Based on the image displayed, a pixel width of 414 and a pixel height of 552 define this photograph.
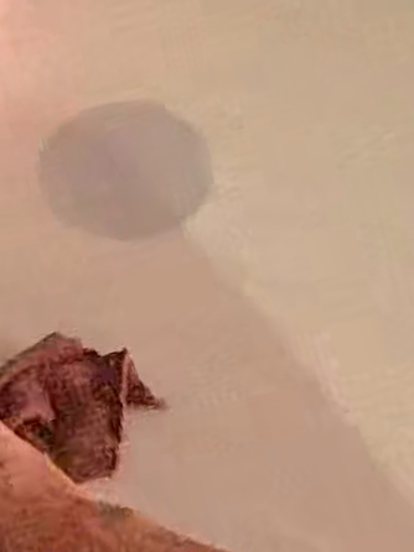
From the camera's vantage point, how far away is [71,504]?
15.88 inches

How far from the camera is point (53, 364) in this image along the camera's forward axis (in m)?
0.467

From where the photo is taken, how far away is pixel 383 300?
70.0 cm

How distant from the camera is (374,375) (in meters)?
0.701

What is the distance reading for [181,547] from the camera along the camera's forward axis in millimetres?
392

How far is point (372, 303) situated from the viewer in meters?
0.703

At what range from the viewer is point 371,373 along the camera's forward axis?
70.3 centimetres
